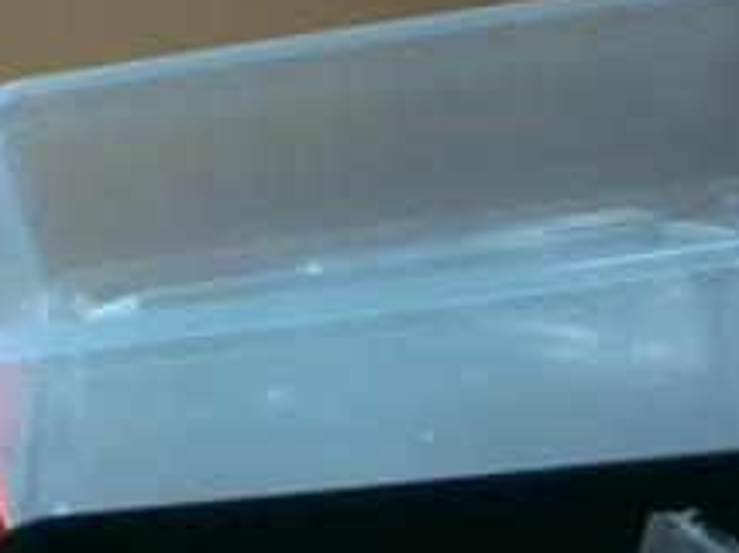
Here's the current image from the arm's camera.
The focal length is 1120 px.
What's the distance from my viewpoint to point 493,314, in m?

0.289

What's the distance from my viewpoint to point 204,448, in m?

0.303

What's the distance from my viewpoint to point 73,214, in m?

0.448

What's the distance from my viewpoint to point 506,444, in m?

0.320

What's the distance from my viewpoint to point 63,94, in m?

0.413

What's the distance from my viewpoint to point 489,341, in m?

0.295

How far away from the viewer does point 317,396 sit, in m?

0.297

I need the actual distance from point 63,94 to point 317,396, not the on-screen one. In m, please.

0.183

